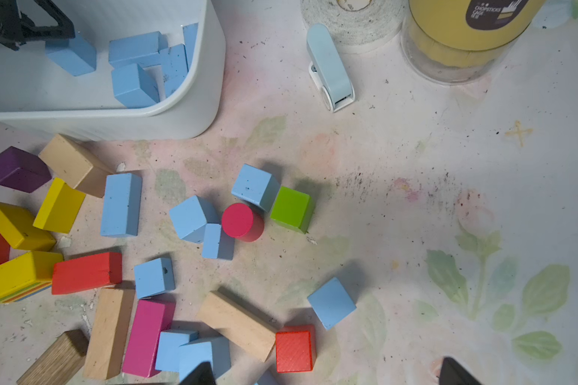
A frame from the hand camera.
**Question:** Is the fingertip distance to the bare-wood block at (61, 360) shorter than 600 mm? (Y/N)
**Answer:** Y

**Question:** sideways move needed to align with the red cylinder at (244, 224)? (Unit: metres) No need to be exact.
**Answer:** Left by 0.07 m

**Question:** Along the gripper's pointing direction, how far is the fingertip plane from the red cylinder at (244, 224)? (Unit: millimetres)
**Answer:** Around 141 mm

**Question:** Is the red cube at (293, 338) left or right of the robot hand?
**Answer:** Left

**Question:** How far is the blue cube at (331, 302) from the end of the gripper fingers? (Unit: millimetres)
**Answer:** Around 114 mm

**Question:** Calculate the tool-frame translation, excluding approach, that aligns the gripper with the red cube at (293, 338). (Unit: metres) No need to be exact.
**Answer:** Left by 0.02 m; down by 0.08 m

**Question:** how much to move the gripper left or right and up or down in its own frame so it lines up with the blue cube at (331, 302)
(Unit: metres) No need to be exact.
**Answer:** Right by 0.01 m; down by 0.06 m

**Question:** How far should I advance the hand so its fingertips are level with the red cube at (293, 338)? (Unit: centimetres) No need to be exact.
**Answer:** Around 8 cm

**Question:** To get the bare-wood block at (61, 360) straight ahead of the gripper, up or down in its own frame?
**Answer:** Down

